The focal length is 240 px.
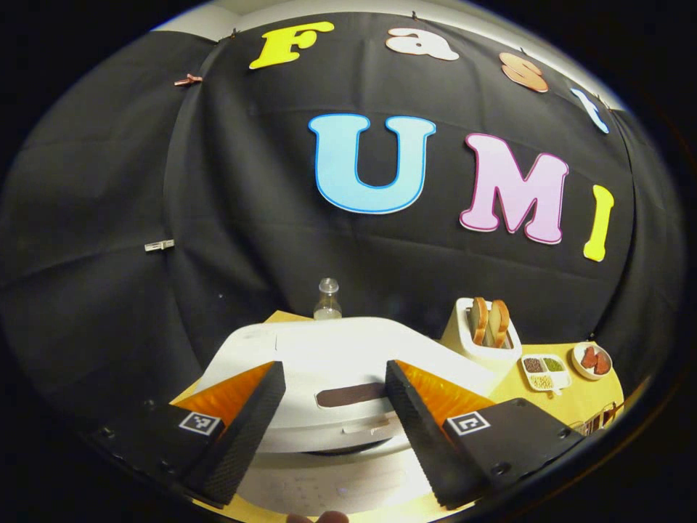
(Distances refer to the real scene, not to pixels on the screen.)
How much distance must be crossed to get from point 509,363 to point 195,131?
1086 millimetres

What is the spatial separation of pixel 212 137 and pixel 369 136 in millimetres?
498

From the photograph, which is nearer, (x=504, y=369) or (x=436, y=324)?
(x=504, y=369)

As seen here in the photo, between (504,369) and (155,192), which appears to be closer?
(504,369)

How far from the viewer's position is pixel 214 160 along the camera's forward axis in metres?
0.579

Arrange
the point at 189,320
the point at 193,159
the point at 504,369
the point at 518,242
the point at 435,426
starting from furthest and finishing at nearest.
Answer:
the point at 189,320 → the point at 193,159 → the point at 518,242 → the point at 504,369 → the point at 435,426

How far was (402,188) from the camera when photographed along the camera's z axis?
1.775 feet

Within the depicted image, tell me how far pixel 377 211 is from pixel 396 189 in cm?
7.8

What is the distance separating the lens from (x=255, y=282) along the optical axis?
690mm

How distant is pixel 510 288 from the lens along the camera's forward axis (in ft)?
1.781

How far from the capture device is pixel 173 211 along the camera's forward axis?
60.8cm

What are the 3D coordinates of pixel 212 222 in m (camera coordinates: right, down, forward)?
(-0.433, -0.144, 0.642)

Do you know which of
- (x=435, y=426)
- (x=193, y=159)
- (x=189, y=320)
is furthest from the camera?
(x=189, y=320)

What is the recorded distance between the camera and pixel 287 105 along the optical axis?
508 mm

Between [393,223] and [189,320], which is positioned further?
[189,320]

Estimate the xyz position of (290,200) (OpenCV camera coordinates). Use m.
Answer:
(-0.154, -0.189, 0.592)

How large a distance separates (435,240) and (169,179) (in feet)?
2.828

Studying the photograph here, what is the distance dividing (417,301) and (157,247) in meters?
0.839

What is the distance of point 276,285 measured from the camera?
68.0 cm

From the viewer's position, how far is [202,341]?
0.703 meters

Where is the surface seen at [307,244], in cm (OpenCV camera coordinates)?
(-11.1, -5.3, 62.0)

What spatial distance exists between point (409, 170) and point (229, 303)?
2.445 feet

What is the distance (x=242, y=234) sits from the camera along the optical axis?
2.100ft
